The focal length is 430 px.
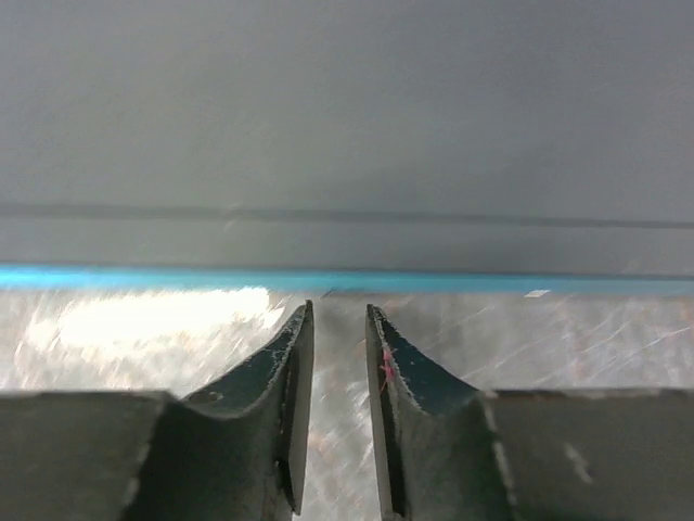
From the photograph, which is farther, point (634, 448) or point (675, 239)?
point (675, 239)

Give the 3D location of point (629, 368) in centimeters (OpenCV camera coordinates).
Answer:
(12.0, 4.5, 17.7)

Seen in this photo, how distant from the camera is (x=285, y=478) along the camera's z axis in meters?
0.088

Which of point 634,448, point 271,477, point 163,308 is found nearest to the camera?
point 634,448

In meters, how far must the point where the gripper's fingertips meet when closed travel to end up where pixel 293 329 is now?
0.028

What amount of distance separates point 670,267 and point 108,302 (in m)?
0.192

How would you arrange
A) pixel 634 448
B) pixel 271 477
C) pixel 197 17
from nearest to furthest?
pixel 634 448, pixel 271 477, pixel 197 17

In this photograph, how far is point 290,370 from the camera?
96 mm

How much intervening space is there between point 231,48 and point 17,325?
13.2 cm

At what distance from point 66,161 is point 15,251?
29mm

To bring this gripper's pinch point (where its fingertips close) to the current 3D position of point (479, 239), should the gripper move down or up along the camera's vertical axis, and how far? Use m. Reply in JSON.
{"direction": "up", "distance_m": 0.027}

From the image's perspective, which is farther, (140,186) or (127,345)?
(127,345)

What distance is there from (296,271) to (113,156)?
2.31 inches

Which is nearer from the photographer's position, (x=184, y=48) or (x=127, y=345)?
(x=184, y=48)

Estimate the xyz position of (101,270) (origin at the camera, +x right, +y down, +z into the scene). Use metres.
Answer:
(-0.069, 0.003, 0.119)

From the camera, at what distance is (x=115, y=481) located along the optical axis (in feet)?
0.102

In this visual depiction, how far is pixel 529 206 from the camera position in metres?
0.125

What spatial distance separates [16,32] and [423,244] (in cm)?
12.1

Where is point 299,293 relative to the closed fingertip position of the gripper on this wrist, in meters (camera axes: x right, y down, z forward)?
(-0.016, -0.008, 0.015)

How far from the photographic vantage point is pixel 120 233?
11.7cm

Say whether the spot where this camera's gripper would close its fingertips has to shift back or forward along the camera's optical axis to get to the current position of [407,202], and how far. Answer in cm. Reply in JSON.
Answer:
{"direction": "back", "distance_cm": 2.7}

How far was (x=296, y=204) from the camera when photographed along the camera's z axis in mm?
119

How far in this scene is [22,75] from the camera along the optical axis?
0.110m

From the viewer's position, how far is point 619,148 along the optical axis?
12.6 centimetres

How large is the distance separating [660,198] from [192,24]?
144 millimetres

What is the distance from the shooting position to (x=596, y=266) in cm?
12.8

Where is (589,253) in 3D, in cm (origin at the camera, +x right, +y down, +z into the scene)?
(7.4, -0.2, 12.7)
